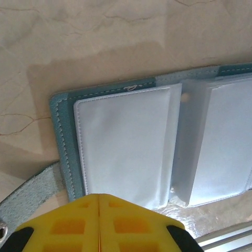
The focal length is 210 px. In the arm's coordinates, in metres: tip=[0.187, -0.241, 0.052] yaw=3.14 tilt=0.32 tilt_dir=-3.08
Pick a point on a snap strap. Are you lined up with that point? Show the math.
Snap strap: at (16, 210)
Where the gripper would land: (82, 168)
Gap right in the image ≈ -0.037 m
Gap up in the image ≈ -0.011 m
Image right, in the arm's axes = (cos(yaw), sin(yaw)) = (cos(3.14), sin(3.14)) = (-1.000, 0.002)
Image up, in the arm's axes = (-sin(yaw), cos(yaw)) = (-0.002, -1.000)
Move = gap right × image right + gap up × image up = -0.037 × (-1.000, 0.002) + (-0.011) × (-0.002, -1.000) = (0.037, 0.011) m
Target = tip + move = (0.187, -0.241) + (0.037, 0.011) = (0.224, -0.230) m
Length of the move = √(0.037² + 0.011²) = 0.039 m
Lined up (within 0.02 m)? 0.039 ≥ 0.02, so no
